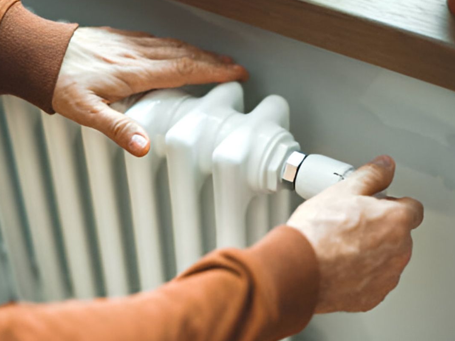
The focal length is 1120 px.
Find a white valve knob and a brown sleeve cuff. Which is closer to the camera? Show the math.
White valve knob: pixel (316, 173), depth ~ 98.2 cm
Brown sleeve cuff: pixel (287, 279), depth ~ 84.3 cm
Depths: 84.3 < 98.2
Answer: brown sleeve cuff
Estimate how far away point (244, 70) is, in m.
1.08
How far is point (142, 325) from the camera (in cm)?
81.4
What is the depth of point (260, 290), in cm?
83.1
